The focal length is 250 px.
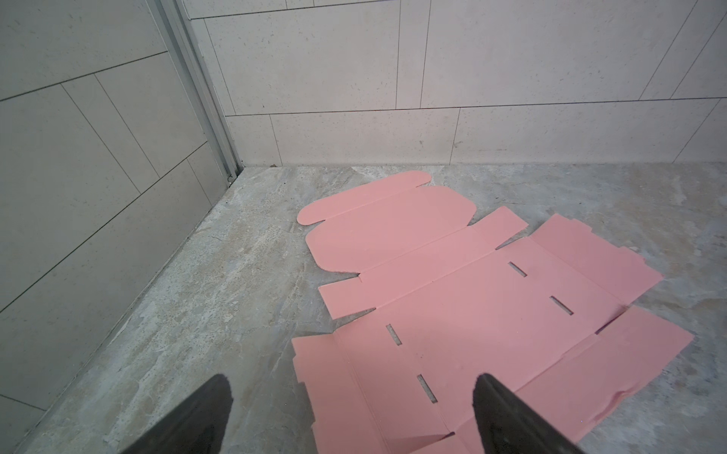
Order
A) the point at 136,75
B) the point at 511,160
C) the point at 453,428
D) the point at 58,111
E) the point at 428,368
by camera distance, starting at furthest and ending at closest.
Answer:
the point at 511,160, the point at 136,75, the point at 58,111, the point at 428,368, the point at 453,428

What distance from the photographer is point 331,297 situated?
0.252 meters

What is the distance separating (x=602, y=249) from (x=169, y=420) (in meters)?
0.375

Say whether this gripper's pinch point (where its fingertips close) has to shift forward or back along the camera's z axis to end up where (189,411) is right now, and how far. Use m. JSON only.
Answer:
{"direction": "back", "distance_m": 0.020}

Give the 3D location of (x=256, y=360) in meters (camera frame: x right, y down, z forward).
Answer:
(-0.080, 0.094, 0.215)

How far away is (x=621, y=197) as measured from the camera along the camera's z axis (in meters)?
0.326

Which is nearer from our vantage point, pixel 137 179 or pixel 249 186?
pixel 137 179

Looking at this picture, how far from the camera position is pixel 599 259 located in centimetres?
26.0

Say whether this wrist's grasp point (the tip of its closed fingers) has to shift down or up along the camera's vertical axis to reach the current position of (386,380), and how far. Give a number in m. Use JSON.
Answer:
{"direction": "down", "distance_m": 0.050}

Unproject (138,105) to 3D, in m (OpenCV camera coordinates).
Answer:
(-0.276, -0.165, 0.330)

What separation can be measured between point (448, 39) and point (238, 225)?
1.204 feet

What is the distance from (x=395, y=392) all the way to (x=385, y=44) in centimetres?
39.6

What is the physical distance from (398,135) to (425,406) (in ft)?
1.218

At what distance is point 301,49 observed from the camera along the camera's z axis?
14.48 inches

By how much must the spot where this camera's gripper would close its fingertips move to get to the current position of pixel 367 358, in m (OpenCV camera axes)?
(0.014, 0.039, 0.115)

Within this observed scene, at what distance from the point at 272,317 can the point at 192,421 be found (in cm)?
17.4

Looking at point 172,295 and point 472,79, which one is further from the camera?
point 472,79

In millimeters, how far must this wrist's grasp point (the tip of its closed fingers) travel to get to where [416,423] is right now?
115

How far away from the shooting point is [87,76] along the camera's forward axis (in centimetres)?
27.5

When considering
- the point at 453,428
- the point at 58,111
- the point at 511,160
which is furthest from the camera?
the point at 511,160

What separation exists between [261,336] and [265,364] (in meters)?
0.026

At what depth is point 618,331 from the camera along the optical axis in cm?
20.8

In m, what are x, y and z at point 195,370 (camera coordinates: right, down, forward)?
(-0.131, 0.102, 0.213)

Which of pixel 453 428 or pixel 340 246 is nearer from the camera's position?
pixel 453 428

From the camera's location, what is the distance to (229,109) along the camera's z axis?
437 mm

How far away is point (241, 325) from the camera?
0.240 metres

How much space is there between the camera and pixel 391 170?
0.415 m
